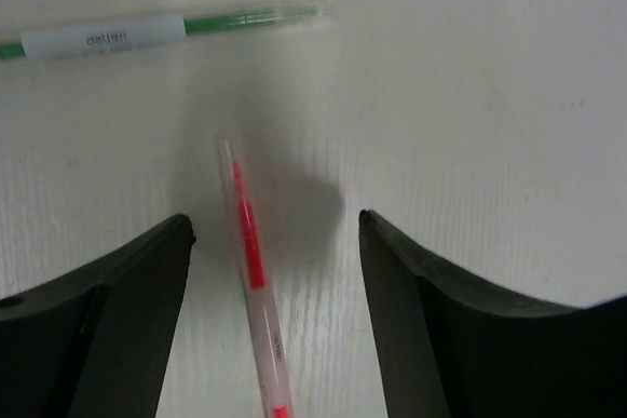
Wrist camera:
* **remaining stroke from fingertips to the green pen at (125, 34):** 4.1 cm
* **the red pen at (261, 309) left/right from fingers:** 0.5 cm to the left
* **the red pen at (261, 309) depth estimate:** 16.0 cm
* **left or right from the fingertips to the green pen at (125, 34):** left
